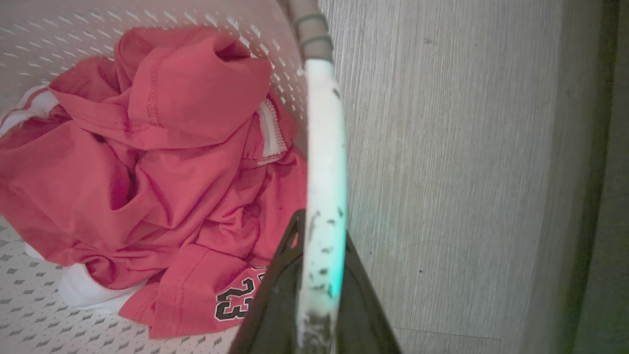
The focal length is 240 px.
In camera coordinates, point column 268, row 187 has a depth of 19.7 cm.
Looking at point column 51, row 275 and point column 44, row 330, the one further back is point column 51, row 275.
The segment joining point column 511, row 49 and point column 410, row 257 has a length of 20.2 cm.
